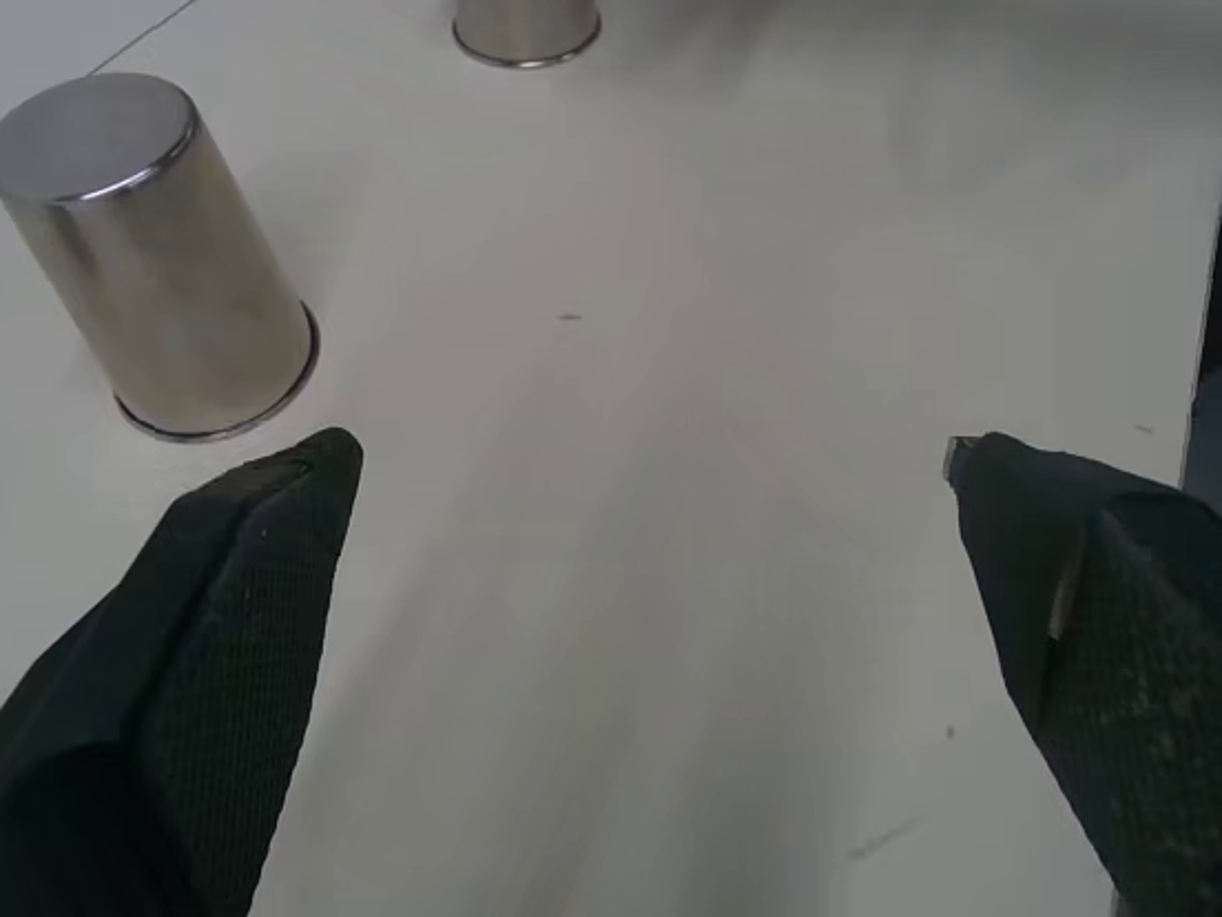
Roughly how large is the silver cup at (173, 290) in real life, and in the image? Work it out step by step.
Actual size ~ 9.5 cm
Edges: (60, 85), (249, 425)
Apparent size = sqrt((249 - 60)**2 + (425 - 85)**2) = 389 px
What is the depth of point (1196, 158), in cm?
29.1
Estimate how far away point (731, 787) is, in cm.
18.1
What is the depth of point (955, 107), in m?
0.305
